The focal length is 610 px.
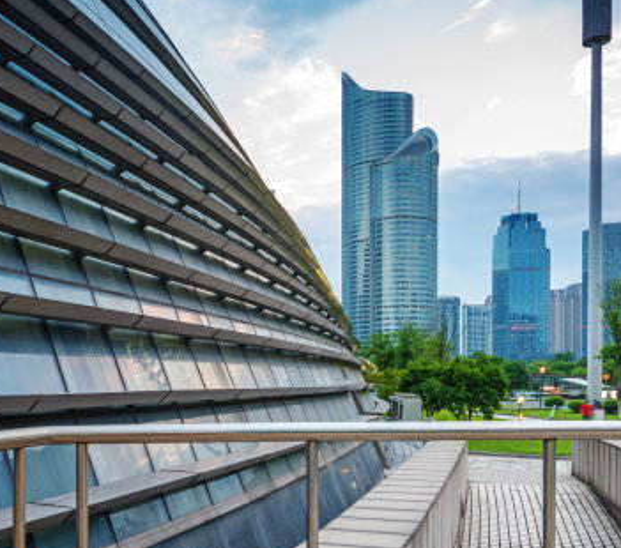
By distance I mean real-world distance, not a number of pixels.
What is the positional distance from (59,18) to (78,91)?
1.25 meters

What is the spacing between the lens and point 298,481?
12573 mm

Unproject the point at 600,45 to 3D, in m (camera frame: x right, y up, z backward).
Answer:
(27.18, 21.37, -56.61)

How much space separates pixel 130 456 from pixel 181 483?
803 mm

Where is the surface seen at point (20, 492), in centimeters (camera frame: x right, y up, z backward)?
(-108, -82, -228)

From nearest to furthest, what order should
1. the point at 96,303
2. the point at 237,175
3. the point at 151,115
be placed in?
1. the point at 96,303
2. the point at 151,115
3. the point at 237,175

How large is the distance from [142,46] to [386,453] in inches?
575

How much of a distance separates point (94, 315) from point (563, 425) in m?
7.30

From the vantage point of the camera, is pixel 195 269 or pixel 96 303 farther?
pixel 195 269

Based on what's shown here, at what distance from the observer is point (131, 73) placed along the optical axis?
1162 centimetres

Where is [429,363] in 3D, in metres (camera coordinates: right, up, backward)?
(9.63, -7.27, -48.78)

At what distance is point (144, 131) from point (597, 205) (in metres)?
51.1

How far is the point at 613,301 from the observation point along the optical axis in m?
47.1

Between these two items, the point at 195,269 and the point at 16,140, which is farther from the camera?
the point at 195,269

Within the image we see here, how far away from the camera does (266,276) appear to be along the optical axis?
1740 centimetres

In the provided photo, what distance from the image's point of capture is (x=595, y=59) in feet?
186

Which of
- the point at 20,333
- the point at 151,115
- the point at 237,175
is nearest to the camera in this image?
the point at 20,333

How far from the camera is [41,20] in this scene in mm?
9056

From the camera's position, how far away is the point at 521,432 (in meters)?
2.49

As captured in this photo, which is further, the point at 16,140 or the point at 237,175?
the point at 237,175

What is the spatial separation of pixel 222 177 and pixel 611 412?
179 ft

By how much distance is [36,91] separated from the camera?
8.66 metres

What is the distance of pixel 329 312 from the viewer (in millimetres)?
26560
